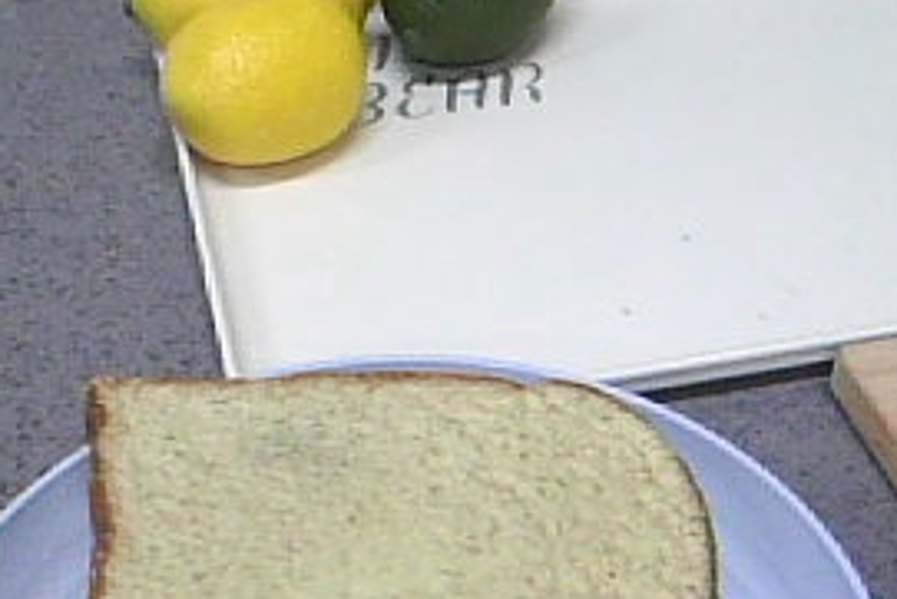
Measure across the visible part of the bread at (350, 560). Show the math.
Actual span ≈ 13.7 cm
Endpoints: (93, 568), (711, 550)
Span in pixels = √((711 - 93)² + (568 - 550)²) = 618 px
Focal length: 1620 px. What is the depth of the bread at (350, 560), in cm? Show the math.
Depth = focal length · actual span / span in pixels = 1620 · 13.7 / 618 = 35.9 cm
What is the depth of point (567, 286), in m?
0.53
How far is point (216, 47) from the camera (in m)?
0.55
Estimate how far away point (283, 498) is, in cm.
36.7
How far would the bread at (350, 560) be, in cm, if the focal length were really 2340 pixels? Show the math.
Depth = focal length · actual span / span in pixels = 2340 · 13.7 / 618 = 51.9 cm
